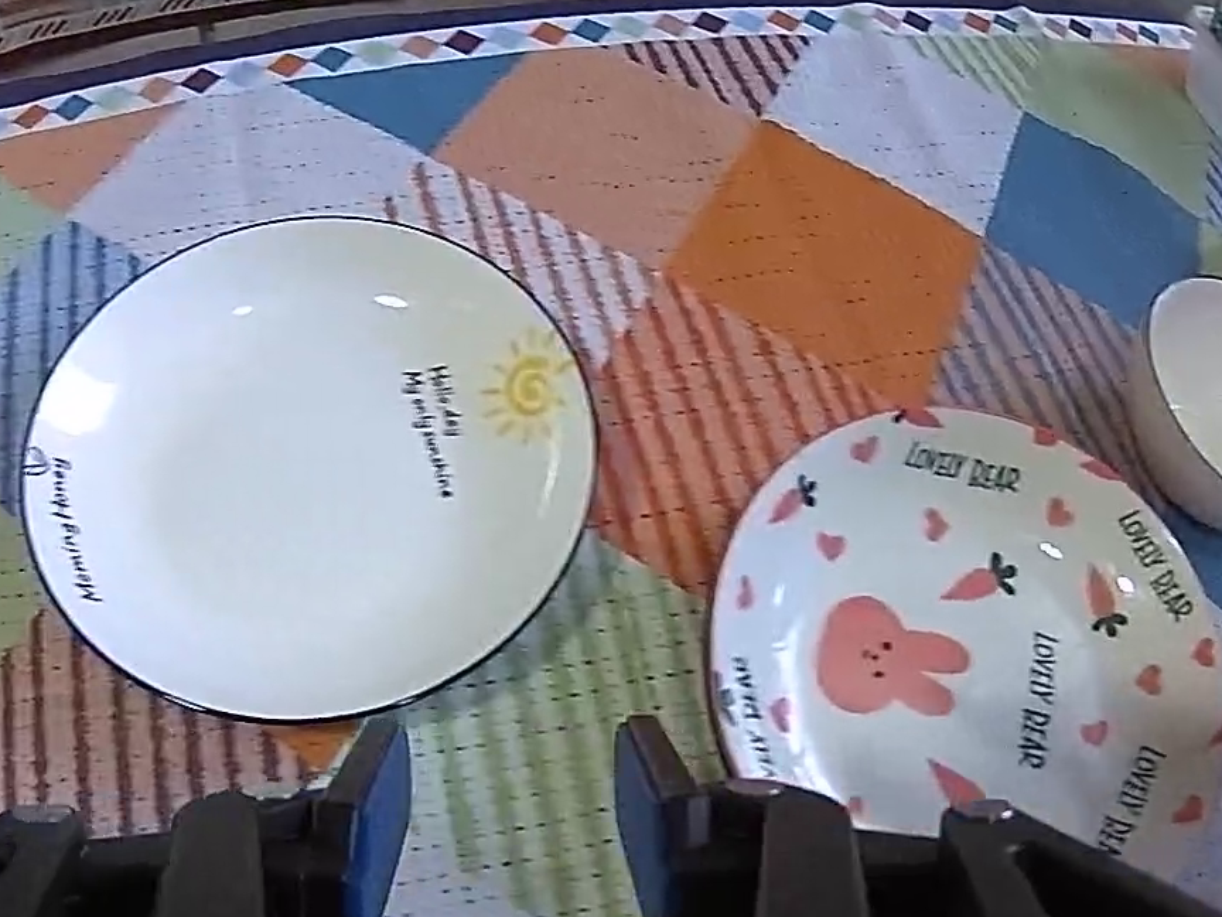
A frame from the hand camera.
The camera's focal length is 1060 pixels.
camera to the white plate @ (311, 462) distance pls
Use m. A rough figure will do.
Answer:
0.38 m
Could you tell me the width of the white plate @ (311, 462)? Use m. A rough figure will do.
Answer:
0.20 m
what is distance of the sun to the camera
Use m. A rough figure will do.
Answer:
0.39 m
